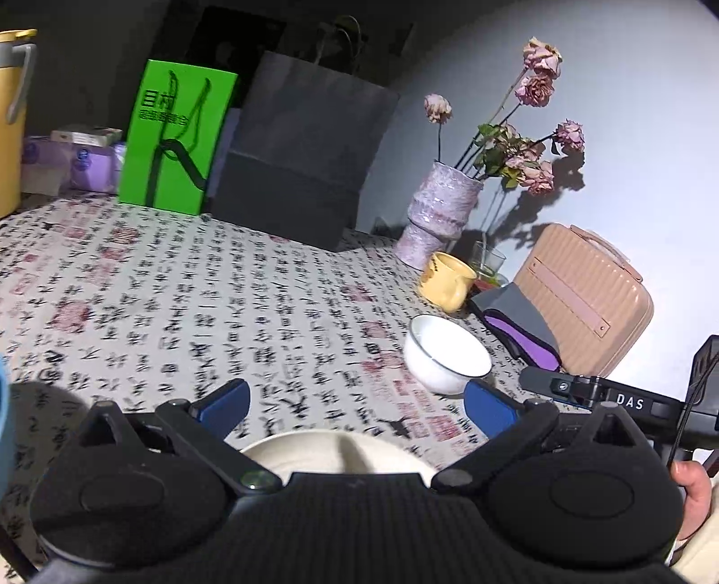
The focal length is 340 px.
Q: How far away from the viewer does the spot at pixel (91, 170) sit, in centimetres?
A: 46.3 centimetres
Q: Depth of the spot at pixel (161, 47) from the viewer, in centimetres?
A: 238.1 centimetres
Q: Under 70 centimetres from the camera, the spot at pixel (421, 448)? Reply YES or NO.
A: YES
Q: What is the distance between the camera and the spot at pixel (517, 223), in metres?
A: 0.940 metres
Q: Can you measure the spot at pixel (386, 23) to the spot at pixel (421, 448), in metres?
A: 3.107 metres
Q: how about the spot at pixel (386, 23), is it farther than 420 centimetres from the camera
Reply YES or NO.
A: NO
